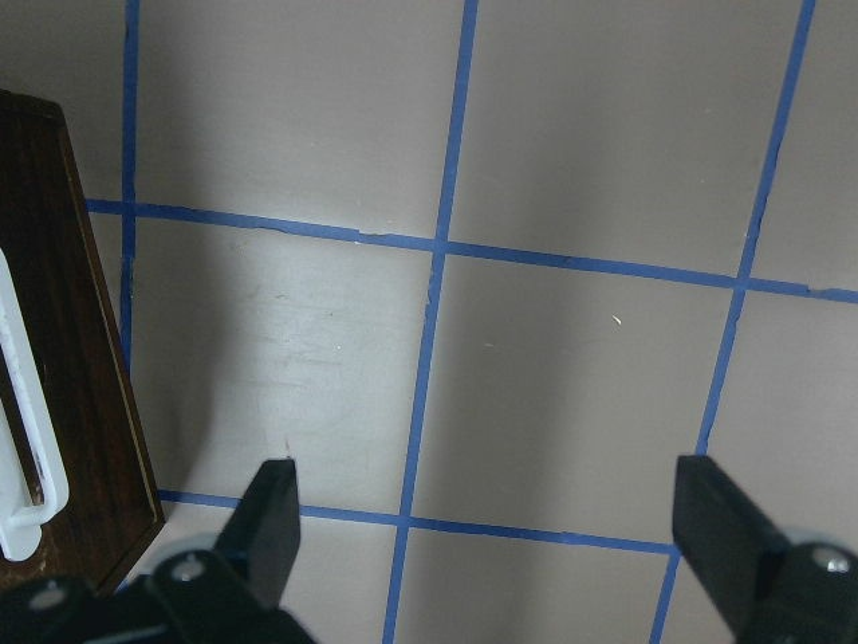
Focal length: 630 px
Distance from the fingertips to the handle near (22, 517): 311 mm.
